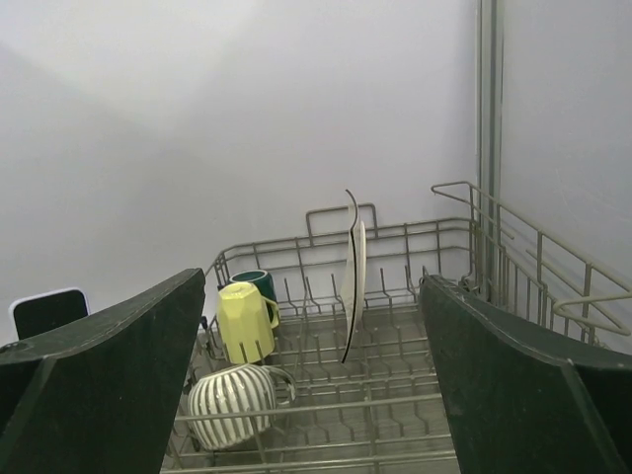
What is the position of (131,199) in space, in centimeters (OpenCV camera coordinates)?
(-35.3, -7.0, 73.3)

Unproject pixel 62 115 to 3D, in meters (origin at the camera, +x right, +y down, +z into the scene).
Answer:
(-0.449, -0.214, 0.674)

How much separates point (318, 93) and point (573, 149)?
395 mm

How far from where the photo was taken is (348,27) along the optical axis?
626 mm

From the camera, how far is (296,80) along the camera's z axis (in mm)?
657

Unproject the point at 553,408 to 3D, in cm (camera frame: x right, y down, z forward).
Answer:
(4.0, 2.9, 6.5)

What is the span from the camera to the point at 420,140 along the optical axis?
0.69 m

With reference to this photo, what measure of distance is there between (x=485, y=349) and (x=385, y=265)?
27.28 inches

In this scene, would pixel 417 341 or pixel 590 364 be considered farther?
pixel 417 341

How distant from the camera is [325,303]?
2.640 feet

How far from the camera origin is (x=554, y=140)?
19.30 inches

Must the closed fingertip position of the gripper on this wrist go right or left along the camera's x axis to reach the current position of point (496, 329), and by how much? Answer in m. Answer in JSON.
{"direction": "right", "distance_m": 0.044}

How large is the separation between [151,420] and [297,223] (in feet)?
2.14

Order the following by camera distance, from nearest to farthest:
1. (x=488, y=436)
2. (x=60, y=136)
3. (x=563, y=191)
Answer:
(x=488, y=436) < (x=563, y=191) < (x=60, y=136)

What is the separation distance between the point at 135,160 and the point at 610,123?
2.318 ft

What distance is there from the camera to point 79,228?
753mm

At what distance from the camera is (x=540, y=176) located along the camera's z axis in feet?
1.75

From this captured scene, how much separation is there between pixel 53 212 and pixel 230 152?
1.213ft

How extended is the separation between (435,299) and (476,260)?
0.67 m

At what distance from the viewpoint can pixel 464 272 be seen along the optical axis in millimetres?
773

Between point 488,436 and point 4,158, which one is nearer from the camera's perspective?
point 488,436

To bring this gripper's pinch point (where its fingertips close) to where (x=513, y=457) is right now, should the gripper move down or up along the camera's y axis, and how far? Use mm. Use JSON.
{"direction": "down", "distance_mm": 28}

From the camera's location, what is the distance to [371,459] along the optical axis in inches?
15.95

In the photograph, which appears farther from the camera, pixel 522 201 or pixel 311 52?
pixel 311 52

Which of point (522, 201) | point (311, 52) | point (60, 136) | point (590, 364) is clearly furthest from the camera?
point (60, 136)

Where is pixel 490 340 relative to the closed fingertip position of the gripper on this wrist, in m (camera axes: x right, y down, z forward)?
(0.043, 0.006, -0.060)

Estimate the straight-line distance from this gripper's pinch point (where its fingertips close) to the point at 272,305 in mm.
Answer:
537
